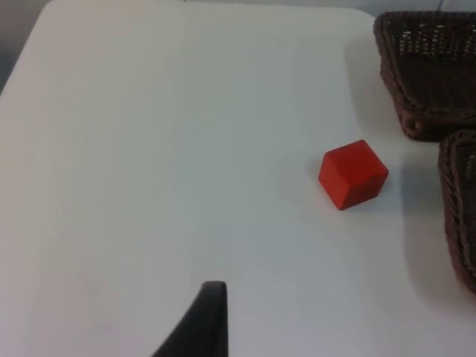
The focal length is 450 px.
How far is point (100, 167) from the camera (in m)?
0.52
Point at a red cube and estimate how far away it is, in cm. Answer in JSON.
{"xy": [352, 175], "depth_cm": 46.8}
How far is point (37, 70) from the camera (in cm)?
61.6
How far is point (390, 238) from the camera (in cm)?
48.3
